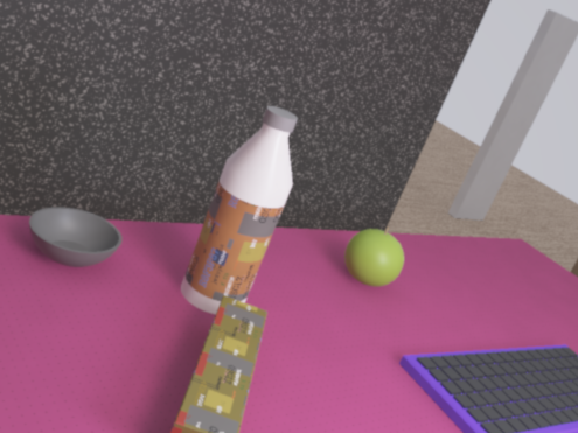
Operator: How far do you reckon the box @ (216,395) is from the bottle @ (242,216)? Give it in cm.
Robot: Approx. 18.6 centimeters
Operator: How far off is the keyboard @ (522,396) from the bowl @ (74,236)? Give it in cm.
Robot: Approx. 48.8 centimeters
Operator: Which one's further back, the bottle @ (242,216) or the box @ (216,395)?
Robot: The bottle
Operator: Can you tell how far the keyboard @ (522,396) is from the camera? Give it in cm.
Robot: Approx. 72.1 centimeters
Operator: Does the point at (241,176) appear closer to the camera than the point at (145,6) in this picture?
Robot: Yes
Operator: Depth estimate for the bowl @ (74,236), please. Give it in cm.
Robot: Approx. 70.1 centimeters
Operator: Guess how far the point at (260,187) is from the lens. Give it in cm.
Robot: Approx. 63.0 centimeters
